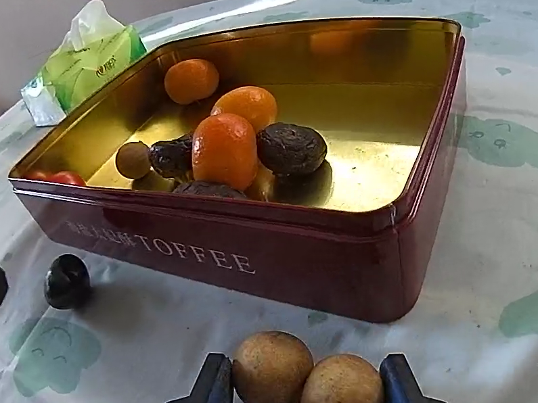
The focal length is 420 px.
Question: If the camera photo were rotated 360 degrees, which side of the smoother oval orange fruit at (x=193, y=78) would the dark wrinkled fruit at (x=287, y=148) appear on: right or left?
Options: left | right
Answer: right

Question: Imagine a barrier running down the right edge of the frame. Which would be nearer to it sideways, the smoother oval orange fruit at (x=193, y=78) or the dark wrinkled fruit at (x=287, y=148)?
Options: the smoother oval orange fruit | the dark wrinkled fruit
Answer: the dark wrinkled fruit

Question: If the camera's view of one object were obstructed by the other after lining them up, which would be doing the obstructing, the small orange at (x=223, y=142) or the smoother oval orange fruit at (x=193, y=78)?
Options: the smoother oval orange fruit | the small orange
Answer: the small orange

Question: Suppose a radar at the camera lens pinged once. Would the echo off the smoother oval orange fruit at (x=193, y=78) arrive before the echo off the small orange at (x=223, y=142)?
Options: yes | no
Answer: no

